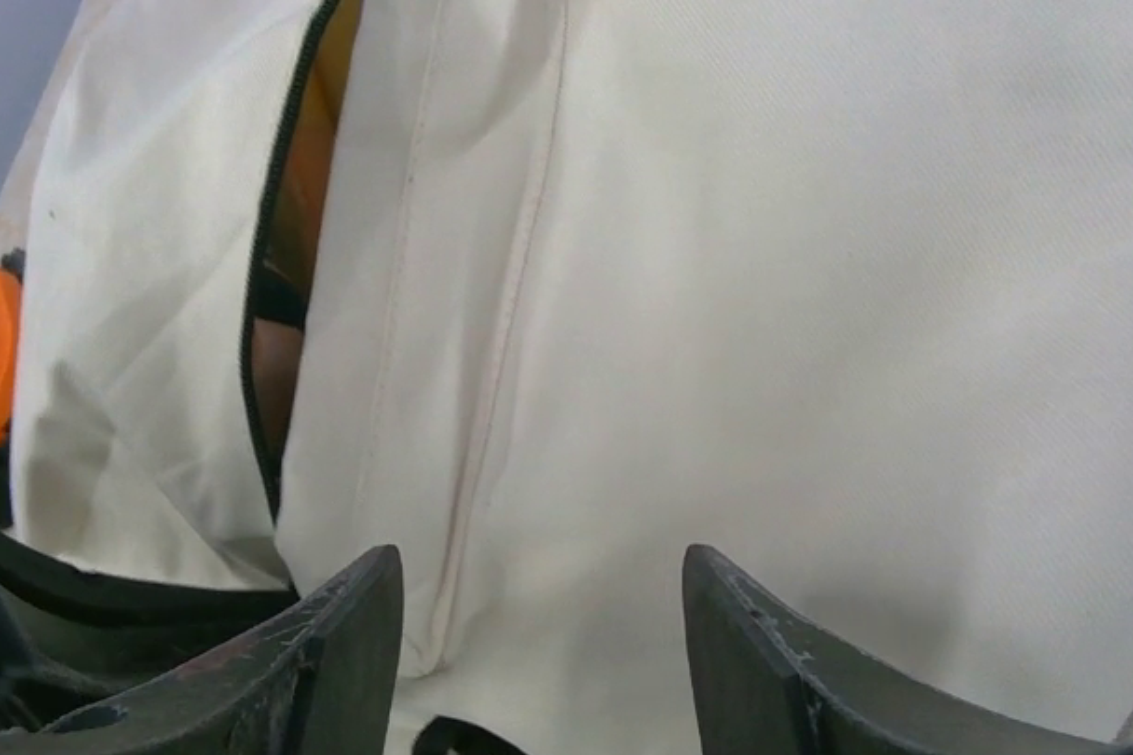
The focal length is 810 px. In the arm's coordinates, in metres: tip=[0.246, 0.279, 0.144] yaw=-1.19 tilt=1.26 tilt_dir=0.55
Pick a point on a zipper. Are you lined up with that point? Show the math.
Zipper: pixel (254, 284)
Where the gripper would land, going straight down: (665, 612)
Gap right in the picture ≈ -0.075 m
Gap up in the picture ≈ 0.074 m
Picture right, in the arm's axes = (cos(yaw), sin(yaw)) = (cos(-1.19), sin(-1.19)) = (0.372, -0.928)
Picture up, in the arm's axes = (-sin(yaw), cos(yaw)) = (0.928, 0.372)
Move = gap right × picture right + gap up × picture up = -0.075 × (0.372, -0.928) + 0.074 × (0.928, 0.372) = (0.041, 0.097) m
Target = tip + move = (0.246, 0.279) + (0.041, 0.097) = (0.287, 0.376) m
Length of the move = √(0.041² + 0.097²) = 0.105 m
Lined up (within 0.02 m)? 0.105 ≥ 0.02, so no
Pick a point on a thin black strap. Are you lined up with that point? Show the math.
Thin black strap: pixel (451, 746)
Where the gripper would land, going straight down: (665, 612)
Gap right in the picture ≈ -0.067 m
Gap up in the picture ≈ -0.031 m
Picture right, in the arm's axes = (cos(yaw), sin(yaw)) = (cos(-1.19), sin(-1.19)) = (0.372, -0.928)
Picture up, in the arm's axes = (-sin(yaw), cos(yaw)) = (0.928, 0.372)
Move = gap right × picture right + gap up × picture up = -0.067 × (0.372, -0.928) + (-0.031) × (0.928, 0.372) = (-0.054, 0.051) m
Target = tip + move = (0.246, 0.279) + (-0.054, 0.051) = (0.192, 0.330) m
Length of the move = √((-0.054)² + 0.051²) = 0.074 m
Lined up (within 0.02 m)? 0.074 ≥ 0.02, so no
